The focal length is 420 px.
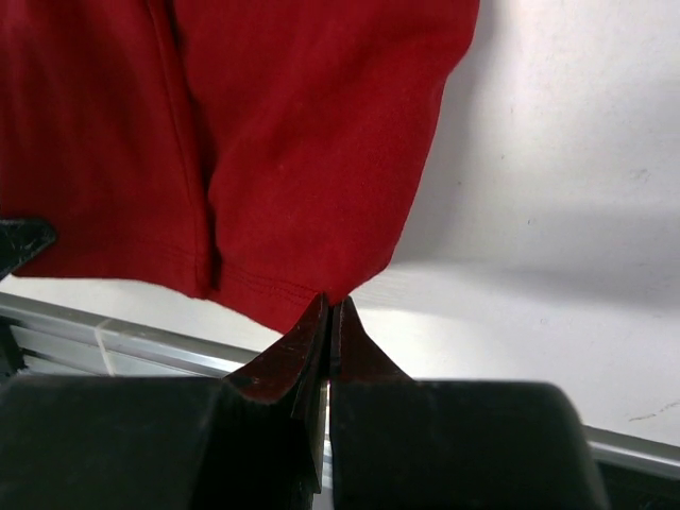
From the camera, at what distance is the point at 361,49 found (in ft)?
0.457

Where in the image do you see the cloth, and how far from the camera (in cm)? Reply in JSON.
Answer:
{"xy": [288, 139], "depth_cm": 16.3}

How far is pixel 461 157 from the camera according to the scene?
16.3 cm

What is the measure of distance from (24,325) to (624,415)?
0.403 meters

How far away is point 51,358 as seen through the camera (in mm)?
333

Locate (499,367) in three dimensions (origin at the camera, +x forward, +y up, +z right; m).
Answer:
(0.195, -0.053, 0.071)

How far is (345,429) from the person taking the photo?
0.103ft

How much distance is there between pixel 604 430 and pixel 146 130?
9.79 inches

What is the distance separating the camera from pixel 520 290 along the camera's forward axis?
17.6 centimetres

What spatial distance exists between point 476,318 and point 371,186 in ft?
0.269

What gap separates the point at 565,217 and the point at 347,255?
8.4 cm

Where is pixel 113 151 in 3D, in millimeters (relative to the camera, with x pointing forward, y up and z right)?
(194, 48, -110)

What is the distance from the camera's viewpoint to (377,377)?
0.077 meters

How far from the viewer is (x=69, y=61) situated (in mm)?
178

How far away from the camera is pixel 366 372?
8.0 cm

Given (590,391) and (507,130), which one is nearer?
(507,130)

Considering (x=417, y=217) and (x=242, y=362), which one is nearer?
(x=417, y=217)

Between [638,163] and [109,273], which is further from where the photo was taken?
[109,273]
